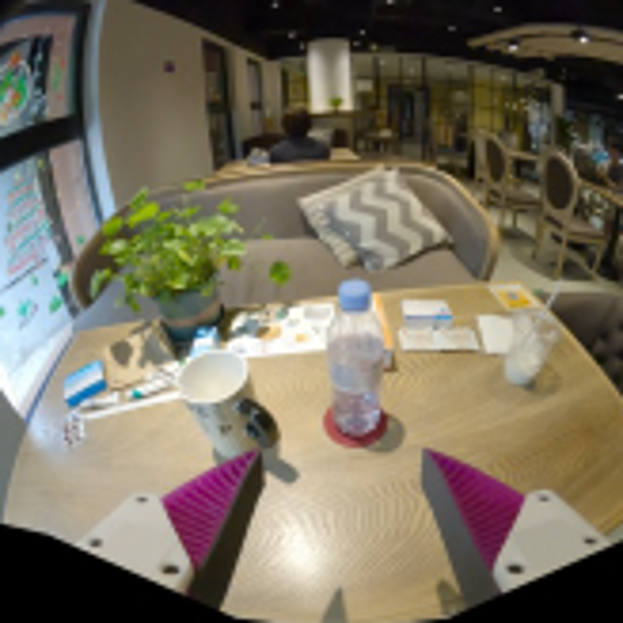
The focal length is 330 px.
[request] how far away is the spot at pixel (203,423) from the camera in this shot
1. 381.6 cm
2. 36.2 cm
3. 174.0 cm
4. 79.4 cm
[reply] 2
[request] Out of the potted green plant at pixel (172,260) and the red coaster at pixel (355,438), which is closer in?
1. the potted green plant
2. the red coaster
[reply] 2
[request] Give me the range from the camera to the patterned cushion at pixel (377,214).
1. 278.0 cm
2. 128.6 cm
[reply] 2
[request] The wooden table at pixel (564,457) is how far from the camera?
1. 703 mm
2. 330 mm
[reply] 2
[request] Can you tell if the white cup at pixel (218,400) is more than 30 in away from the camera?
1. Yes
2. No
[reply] 2
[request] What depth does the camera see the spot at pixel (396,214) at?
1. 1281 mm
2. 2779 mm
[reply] 1
